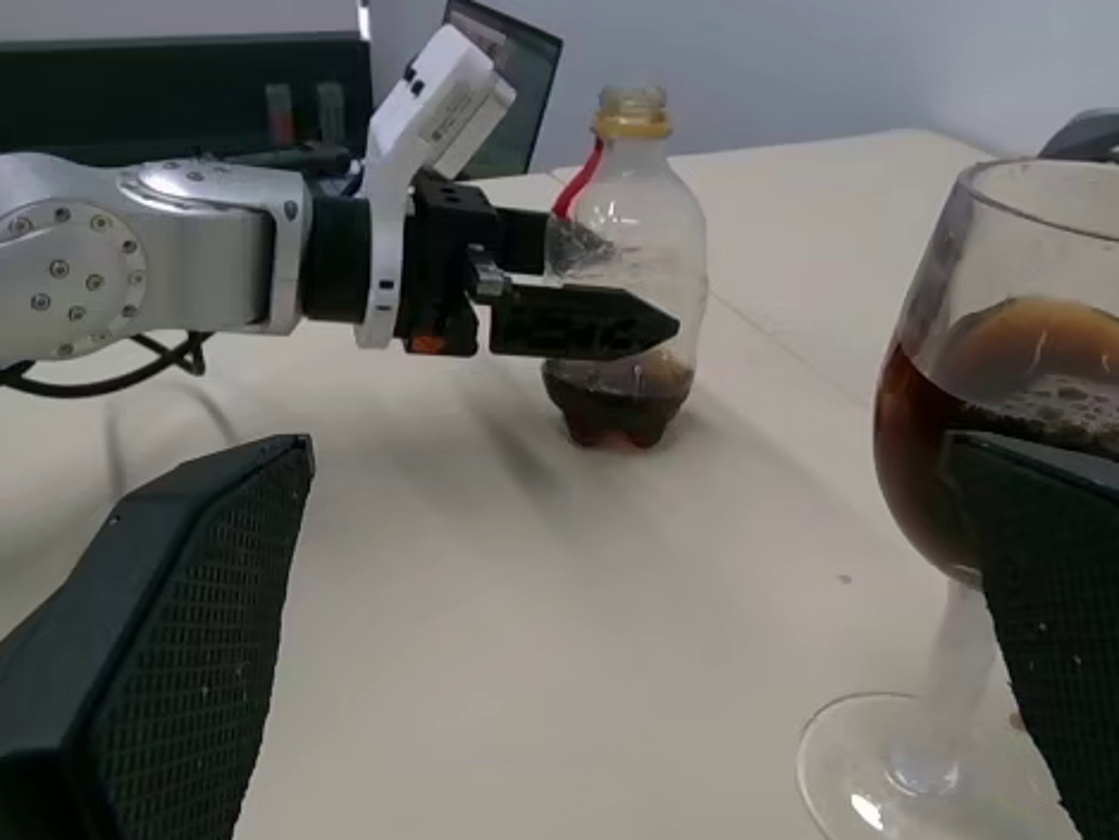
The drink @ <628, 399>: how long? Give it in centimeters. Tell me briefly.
The true length of the drink @ <628, 399>, not its pixel size, is 5.3 centimeters.
